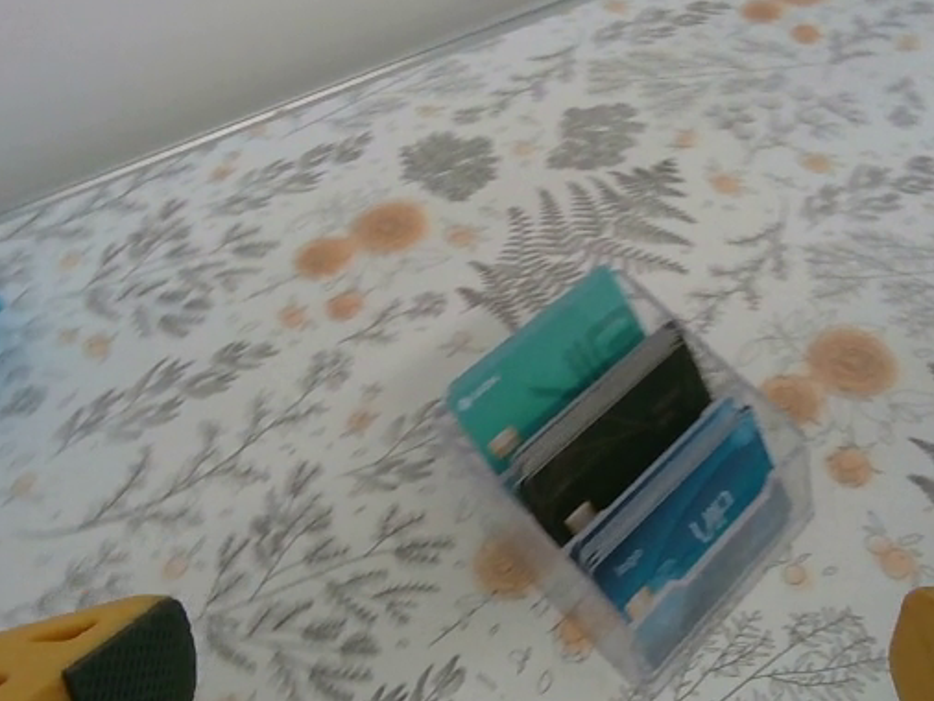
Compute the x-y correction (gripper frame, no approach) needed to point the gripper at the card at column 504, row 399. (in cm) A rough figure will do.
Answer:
The gripper should go 1 cm left and 6 cm down.
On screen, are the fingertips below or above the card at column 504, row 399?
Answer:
The fingertips appear below the card at column 504, row 399 in the picture.
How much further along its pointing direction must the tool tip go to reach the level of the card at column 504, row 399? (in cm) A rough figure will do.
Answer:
Roughly 17 cm.
